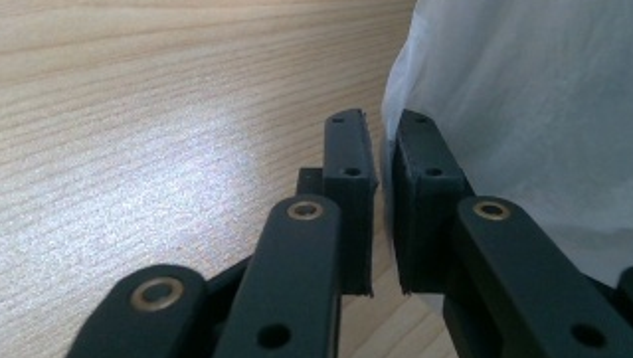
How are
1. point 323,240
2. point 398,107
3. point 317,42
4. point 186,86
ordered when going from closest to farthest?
point 323,240 → point 398,107 → point 186,86 → point 317,42

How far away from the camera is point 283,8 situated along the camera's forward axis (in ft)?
0.51

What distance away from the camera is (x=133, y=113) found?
12.9 cm

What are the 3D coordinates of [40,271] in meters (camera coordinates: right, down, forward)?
(-0.067, 0.023, 0.110)

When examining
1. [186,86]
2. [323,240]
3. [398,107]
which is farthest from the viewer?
[186,86]

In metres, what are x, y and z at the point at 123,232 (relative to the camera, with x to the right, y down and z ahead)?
(-0.051, 0.014, 0.118)

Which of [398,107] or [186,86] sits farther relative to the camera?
[186,86]

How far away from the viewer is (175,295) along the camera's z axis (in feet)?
0.20

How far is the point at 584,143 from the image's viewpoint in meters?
0.13

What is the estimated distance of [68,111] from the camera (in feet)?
0.41

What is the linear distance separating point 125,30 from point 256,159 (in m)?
0.06

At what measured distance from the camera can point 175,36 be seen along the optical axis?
0.461 feet

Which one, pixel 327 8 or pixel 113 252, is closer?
pixel 113 252

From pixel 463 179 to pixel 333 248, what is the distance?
0.03 metres

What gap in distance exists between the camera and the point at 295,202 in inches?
3.20

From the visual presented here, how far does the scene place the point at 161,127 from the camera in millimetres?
130

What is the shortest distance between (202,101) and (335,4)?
2.67 inches

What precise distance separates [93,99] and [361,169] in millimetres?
86

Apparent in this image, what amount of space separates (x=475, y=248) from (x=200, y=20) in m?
0.12

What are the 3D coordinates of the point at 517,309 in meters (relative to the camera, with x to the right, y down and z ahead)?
(0.025, 0.016, 0.052)

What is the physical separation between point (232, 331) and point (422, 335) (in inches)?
3.74

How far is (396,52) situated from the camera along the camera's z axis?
0.17 metres
